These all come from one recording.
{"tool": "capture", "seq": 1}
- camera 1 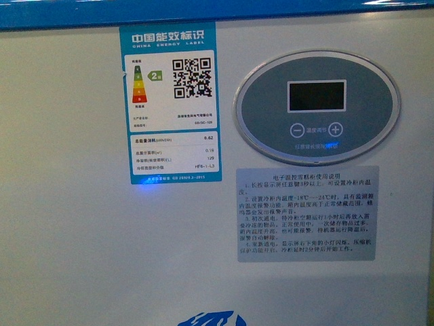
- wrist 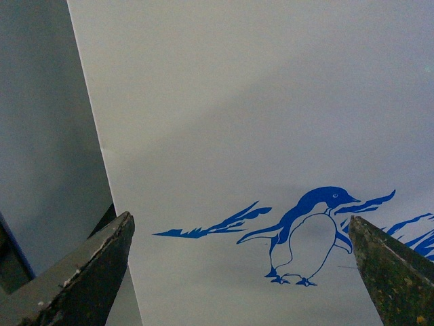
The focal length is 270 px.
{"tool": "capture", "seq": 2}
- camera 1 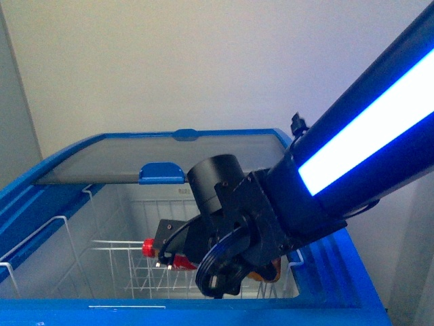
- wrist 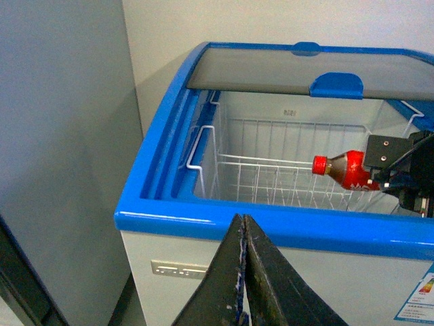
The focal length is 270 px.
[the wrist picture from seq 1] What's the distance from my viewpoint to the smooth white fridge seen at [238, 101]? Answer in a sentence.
From the lens, the smooth white fridge seen at [238, 101] is about 0.19 m away.
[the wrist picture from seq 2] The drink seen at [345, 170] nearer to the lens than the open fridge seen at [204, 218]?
no
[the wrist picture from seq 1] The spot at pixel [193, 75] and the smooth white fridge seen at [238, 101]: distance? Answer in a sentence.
The 3D distance between the spot at pixel [193, 75] and the smooth white fridge seen at [238, 101] comes to 0.04 m.
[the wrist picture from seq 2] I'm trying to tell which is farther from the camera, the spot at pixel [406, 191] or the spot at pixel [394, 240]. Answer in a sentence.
Of the spot at pixel [406, 191] and the spot at pixel [394, 240], the camera is farther from the spot at pixel [406, 191].
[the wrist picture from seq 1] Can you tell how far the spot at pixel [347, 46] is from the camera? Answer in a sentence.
From where the picture was taken, the spot at pixel [347, 46] is about 0.17 m away.
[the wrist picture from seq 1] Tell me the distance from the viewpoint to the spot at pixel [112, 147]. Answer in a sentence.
The distance from the camera to the spot at pixel [112, 147] is 0.22 m.
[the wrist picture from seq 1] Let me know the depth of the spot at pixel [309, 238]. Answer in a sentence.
The distance between the lens and the spot at pixel [309, 238] is 0.25 m.
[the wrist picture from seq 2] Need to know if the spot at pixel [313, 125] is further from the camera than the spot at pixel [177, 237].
yes
